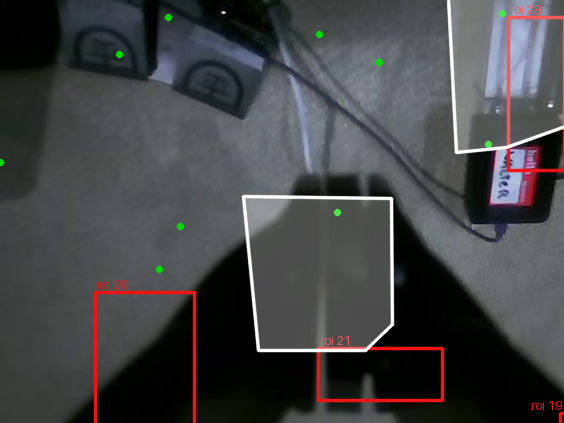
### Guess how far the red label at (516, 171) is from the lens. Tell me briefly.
I'd say 0.554 m.

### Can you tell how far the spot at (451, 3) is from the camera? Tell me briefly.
Roughly 0.546 m from the viewpoint.

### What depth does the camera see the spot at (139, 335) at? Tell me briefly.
0.827 m.

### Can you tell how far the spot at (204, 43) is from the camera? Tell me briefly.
Depth: 0.590 m.

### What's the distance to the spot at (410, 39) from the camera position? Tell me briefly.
I'd estimate 0.569 m.

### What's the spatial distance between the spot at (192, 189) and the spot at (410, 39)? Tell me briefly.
Roughly 0.310 m in a straight line.

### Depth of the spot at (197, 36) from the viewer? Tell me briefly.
0.588 m, roughly.

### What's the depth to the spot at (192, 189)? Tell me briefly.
Around 0.696 m.

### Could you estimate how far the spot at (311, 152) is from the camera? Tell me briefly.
It's roughly 0.646 m from the lens.

